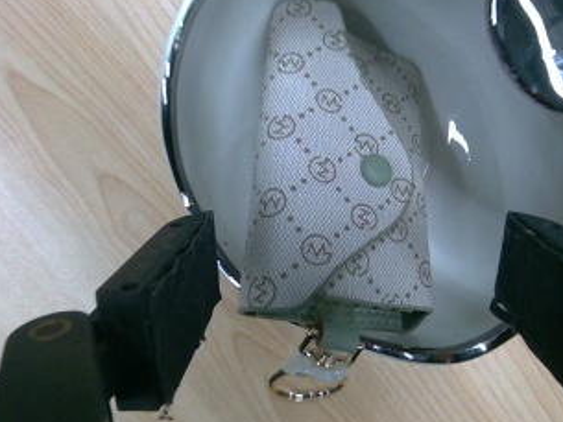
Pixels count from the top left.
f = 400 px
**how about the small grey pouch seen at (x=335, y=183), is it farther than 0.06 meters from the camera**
Yes.

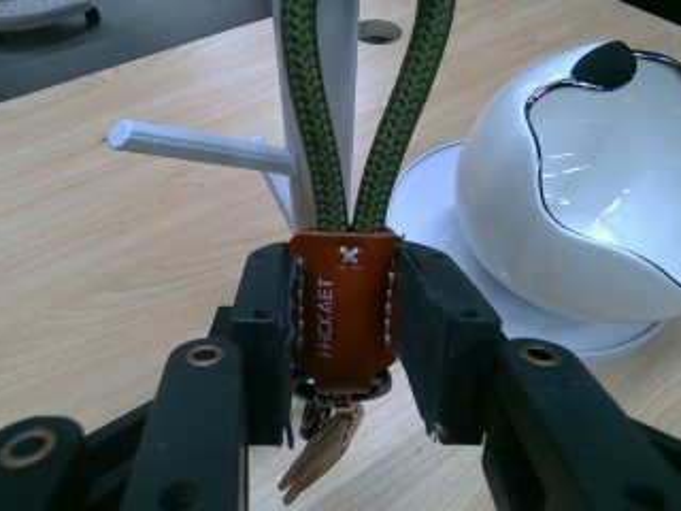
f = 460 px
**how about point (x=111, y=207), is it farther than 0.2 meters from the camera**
Yes.

